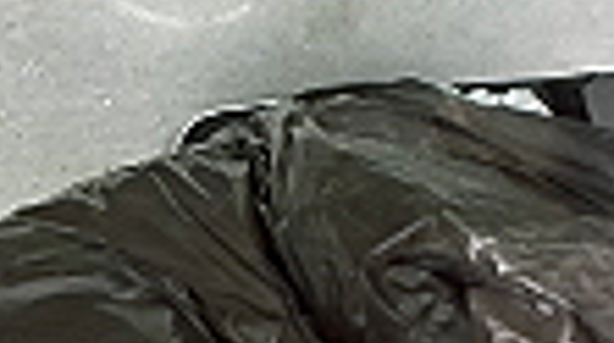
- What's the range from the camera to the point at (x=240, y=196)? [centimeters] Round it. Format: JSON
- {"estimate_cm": 16}
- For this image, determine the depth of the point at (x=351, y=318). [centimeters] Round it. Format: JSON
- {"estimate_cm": 13}
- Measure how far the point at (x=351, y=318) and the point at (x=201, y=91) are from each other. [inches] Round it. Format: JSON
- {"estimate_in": 25}
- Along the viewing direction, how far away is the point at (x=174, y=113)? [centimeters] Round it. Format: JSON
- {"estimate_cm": 72}
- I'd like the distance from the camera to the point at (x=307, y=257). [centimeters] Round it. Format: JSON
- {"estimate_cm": 13}
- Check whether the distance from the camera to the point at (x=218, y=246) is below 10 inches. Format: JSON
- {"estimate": true}
